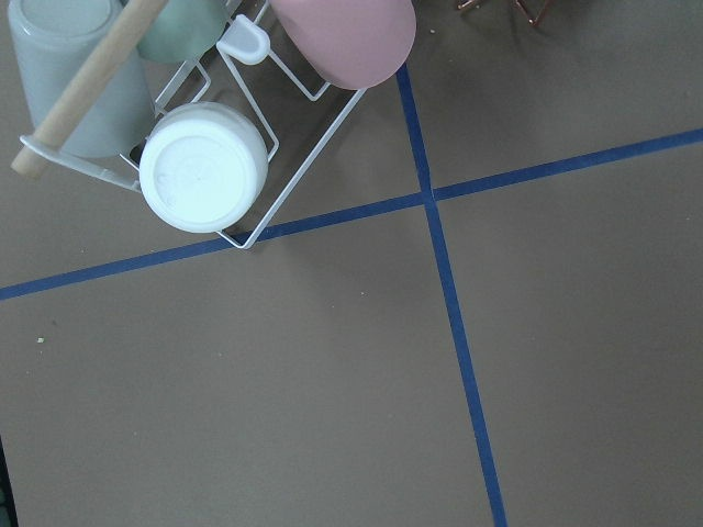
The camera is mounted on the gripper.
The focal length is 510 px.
Q: Guess how far pixel (448,66) is from the lens. Report lengths in cm. Answer in JSON.
A: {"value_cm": 40.3}
Q: Could you estimate how far pixel (482,389) is from the camera in cm? Answer in JSON.
A: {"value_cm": 40.0}
Q: Pixel (219,182) or pixel (623,473): which one is nearer the camera? Answer in JSON.
A: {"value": "pixel (219,182)"}
Q: Give the depth of pixel (270,391) relative to the camera. Report lengths in cm. Answer in JSON.
A: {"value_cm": 41.5}
Q: depth from camera for pixel (75,338)
Report lengths in cm. Answer in JSON.
A: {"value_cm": 43.1}
